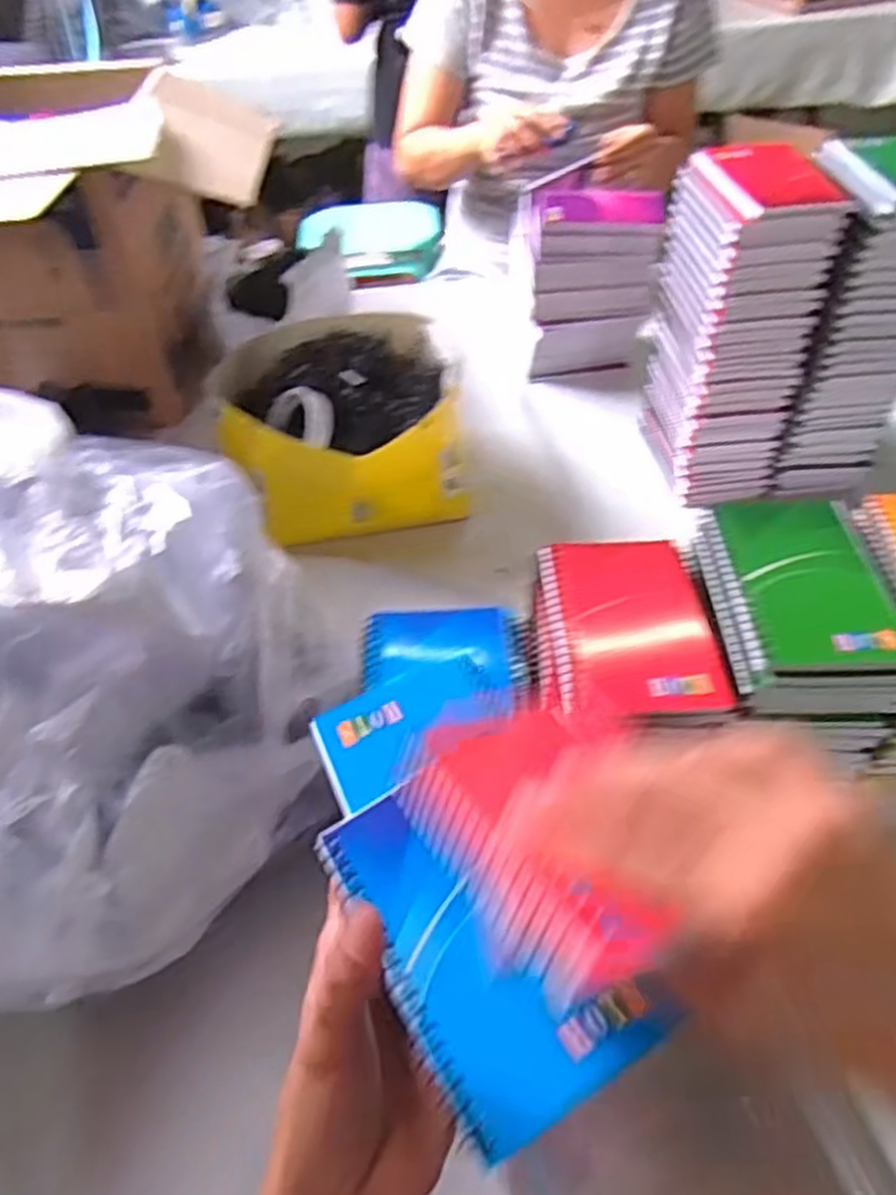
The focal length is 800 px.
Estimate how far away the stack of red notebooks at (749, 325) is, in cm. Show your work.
Edge pixels: (795, 147), (685, 506)
Physical span ≈ 34.0 cm
Span in the image = √((795 − 685)² + (506 − 147)²) = 375 px
Distance from the camera = focal length × physical span / span in the image = 800 × 34.0 / 375 = 72.5 cm
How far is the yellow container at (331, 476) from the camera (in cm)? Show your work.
Edge pixels: (217, 429), (461, 429)
Physical span ≈ 24.0 cm
Span in the image = 461 − 217 = 244 px
Distance from the camera = focal length × physical span / span in the image = 800 × 24.0 / 244 = 78.7 cm
